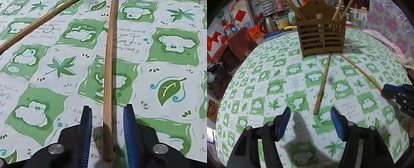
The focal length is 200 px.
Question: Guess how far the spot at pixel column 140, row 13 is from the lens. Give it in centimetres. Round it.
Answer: 20 centimeters

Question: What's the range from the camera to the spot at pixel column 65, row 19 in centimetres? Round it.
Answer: 22 centimeters

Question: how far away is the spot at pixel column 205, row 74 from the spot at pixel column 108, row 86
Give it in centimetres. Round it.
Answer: 8 centimeters

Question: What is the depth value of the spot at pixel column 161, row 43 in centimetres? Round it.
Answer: 17 centimeters

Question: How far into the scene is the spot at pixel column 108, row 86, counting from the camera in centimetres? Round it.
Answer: 15 centimeters

